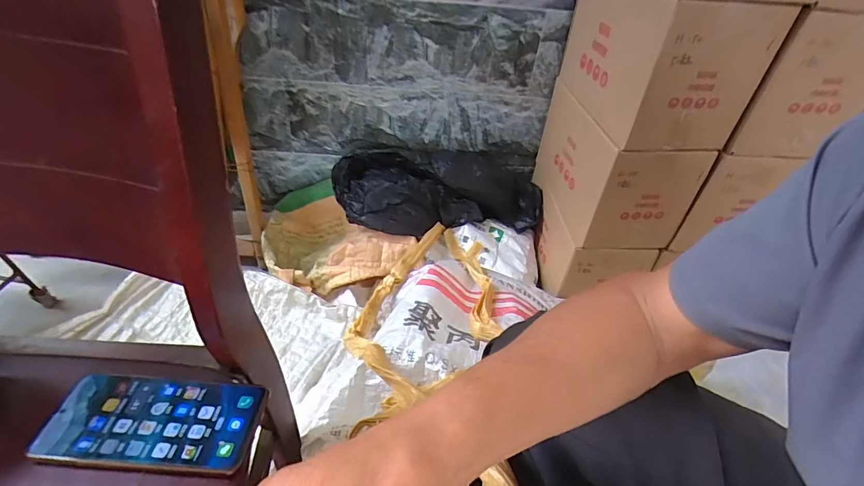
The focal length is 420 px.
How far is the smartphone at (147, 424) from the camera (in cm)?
35.1
